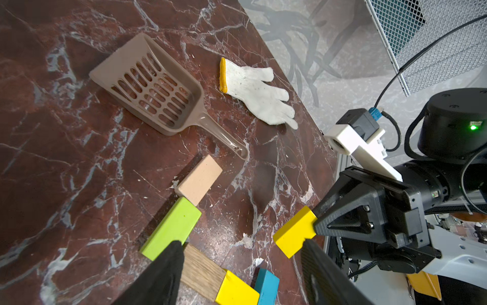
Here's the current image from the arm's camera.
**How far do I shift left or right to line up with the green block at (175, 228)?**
For the green block at (175, 228): 2.8 inches left.

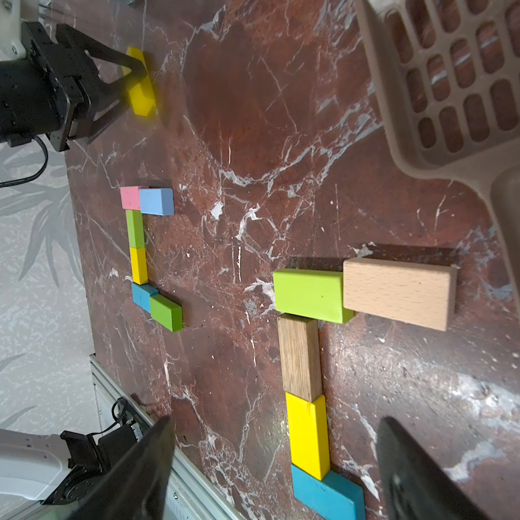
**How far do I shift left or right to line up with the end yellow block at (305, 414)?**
For the end yellow block at (305, 414): 0.9 inches right.

